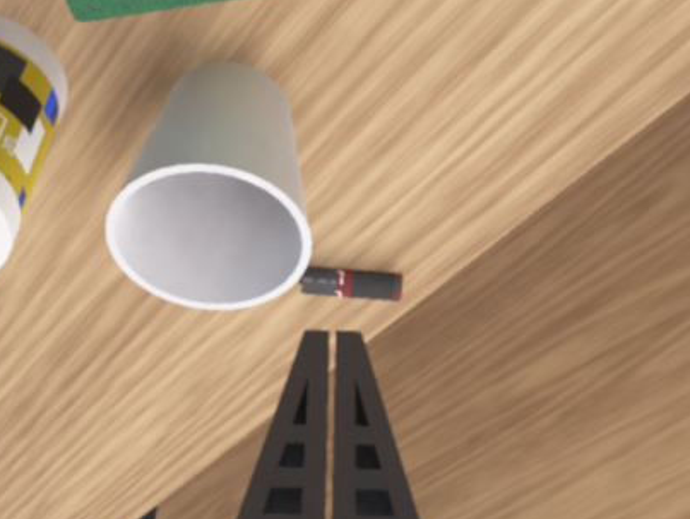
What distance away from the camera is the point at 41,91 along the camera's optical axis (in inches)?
13.49

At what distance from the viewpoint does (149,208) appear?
13.92 inches

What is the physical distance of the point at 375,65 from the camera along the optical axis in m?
0.36

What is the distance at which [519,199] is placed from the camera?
415 millimetres

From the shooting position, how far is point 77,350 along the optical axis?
0.50m

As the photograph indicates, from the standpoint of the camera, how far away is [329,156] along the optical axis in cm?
39.7

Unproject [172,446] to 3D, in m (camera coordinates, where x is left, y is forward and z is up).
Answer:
(0.110, 0.569, -0.119)

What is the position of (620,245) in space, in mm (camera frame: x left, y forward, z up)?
(-238, 773, 12)

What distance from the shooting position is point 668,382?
0.67 meters

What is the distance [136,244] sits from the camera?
1.120 feet
